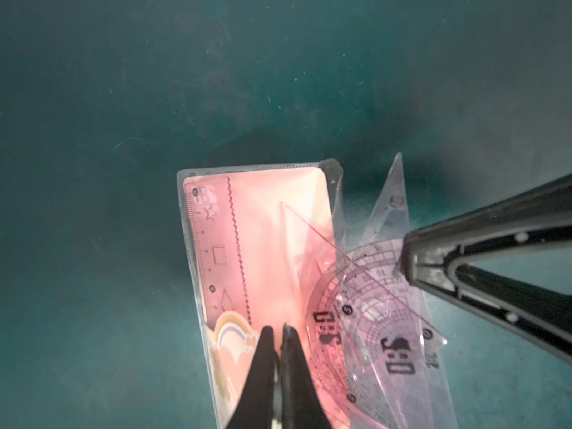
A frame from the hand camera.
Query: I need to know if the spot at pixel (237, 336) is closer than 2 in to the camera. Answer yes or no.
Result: no
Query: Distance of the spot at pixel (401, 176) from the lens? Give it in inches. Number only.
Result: 5.5
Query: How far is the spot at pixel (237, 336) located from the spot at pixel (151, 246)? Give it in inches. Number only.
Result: 2.7
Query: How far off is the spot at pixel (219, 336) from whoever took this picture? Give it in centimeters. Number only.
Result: 11.3
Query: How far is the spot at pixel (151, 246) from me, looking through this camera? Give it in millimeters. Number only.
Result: 132
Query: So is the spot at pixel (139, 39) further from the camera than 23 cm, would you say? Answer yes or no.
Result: no
